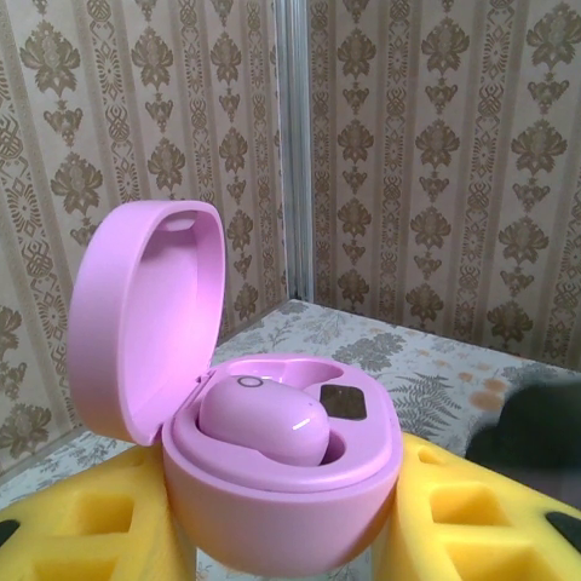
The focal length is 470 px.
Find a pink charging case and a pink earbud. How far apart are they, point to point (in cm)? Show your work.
Pink charging case: pixel (280, 508), depth ≈ 6.0 cm
Pink earbud: pixel (265, 424), depth ≈ 6.8 cm
Offset in the image plane ≈ 0.9 cm
Depth offset = 6.8 − 6.0 = 0.8 cm
Distance = √(offset in the image plane² + depth offset²) = √(0.9² + 0.8²) = 1.2 cm
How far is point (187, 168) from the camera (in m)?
0.698
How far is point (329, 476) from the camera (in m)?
0.062
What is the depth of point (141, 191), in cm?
64.1
